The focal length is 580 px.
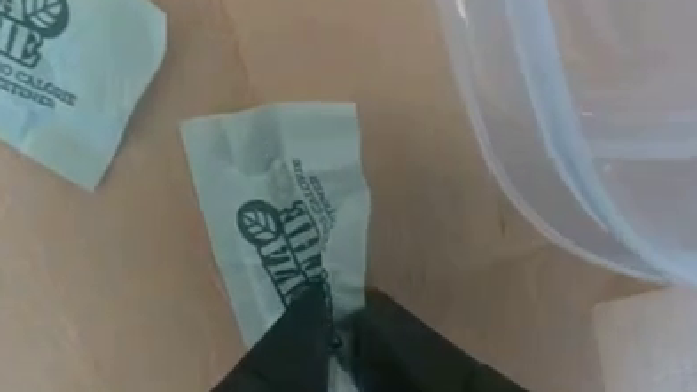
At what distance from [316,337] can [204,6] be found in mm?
55

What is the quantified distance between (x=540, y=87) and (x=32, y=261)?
9.4 centimetres

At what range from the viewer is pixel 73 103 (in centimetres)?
9.3

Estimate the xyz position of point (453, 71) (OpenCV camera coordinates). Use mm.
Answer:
(16, -20, 94)

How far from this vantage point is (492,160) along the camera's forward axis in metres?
0.10

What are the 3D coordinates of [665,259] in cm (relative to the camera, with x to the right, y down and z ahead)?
(5.6, 1.2, 10.7)

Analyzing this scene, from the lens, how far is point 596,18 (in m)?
0.09

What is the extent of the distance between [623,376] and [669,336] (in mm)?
11

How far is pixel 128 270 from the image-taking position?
0.338ft

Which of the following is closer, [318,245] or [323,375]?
[323,375]

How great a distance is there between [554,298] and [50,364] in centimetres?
9.9

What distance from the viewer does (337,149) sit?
9.6 centimetres

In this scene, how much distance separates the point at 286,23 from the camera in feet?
0.30

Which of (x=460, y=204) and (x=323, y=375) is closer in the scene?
(x=323, y=375)

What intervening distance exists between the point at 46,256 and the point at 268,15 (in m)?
0.06

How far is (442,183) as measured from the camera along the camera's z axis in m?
0.10

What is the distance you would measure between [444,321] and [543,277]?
20mm

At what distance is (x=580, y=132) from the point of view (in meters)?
0.10

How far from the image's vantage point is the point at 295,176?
9.6cm

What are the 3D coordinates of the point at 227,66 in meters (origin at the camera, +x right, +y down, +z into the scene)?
(-0.020, -0.021, 0.094)
